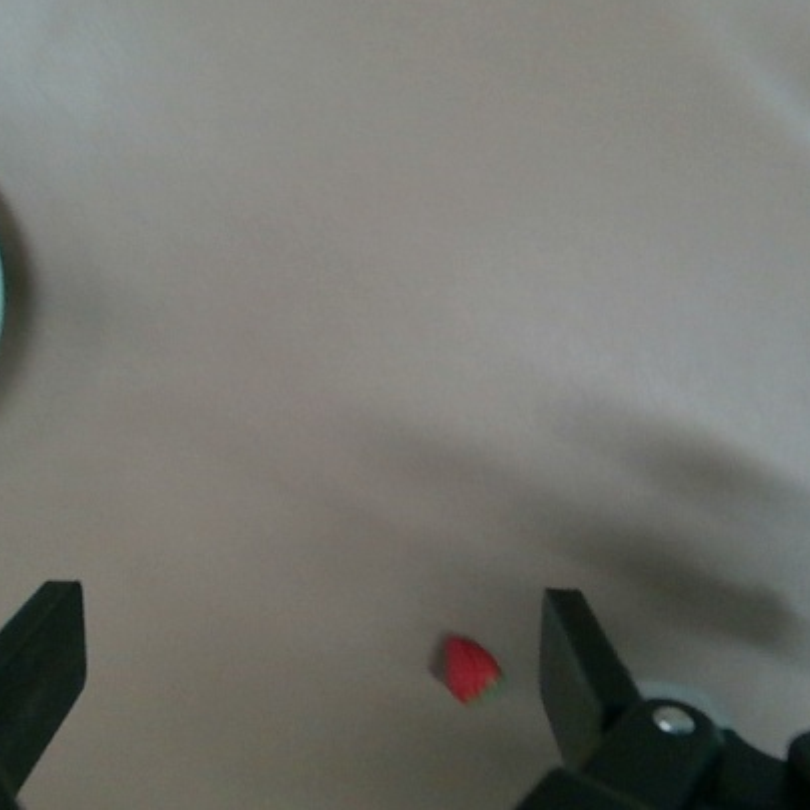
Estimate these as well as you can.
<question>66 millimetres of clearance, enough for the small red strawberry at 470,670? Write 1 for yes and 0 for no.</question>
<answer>1</answer>
